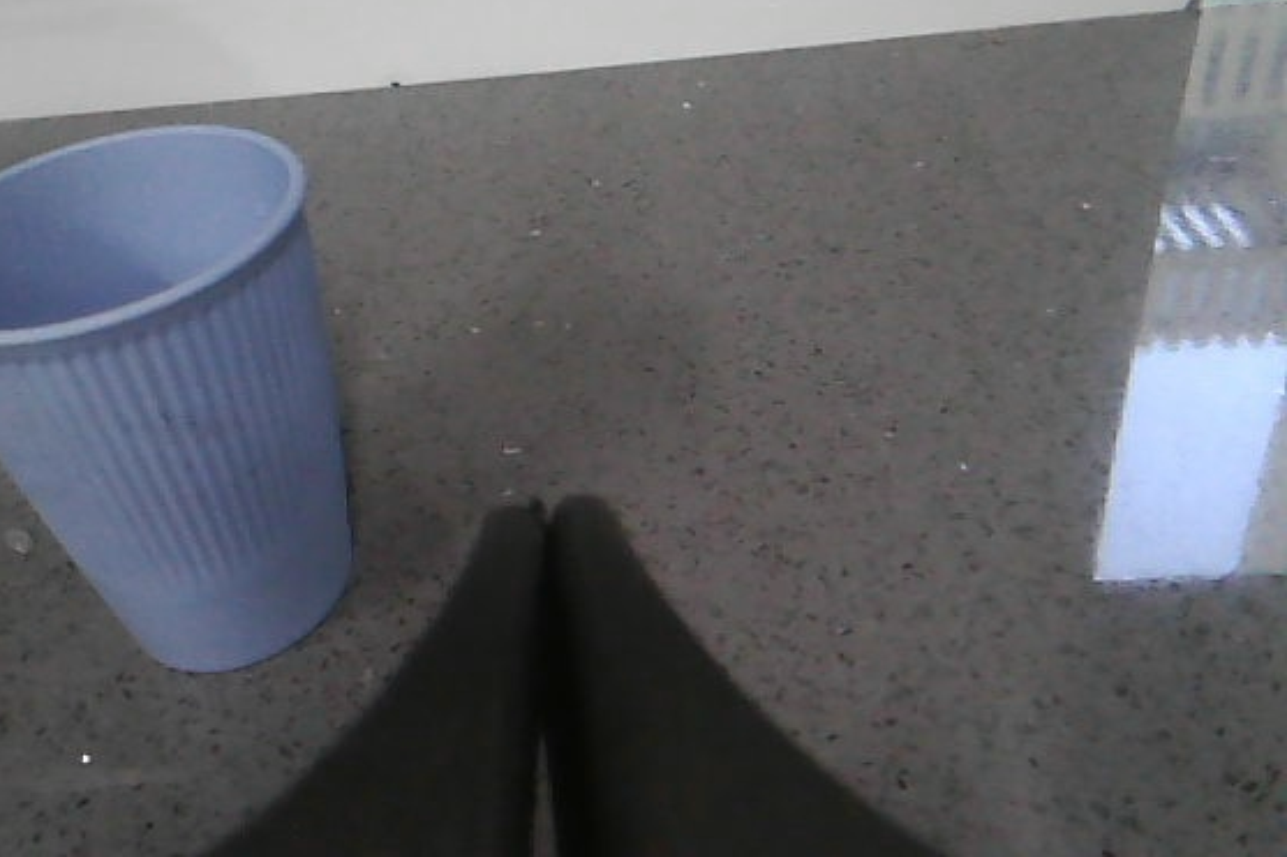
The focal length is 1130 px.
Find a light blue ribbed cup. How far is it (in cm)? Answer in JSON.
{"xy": [118, 336], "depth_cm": 19.9}
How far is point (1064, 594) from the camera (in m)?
0.25
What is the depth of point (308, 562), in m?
0.26
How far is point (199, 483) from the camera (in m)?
0.23
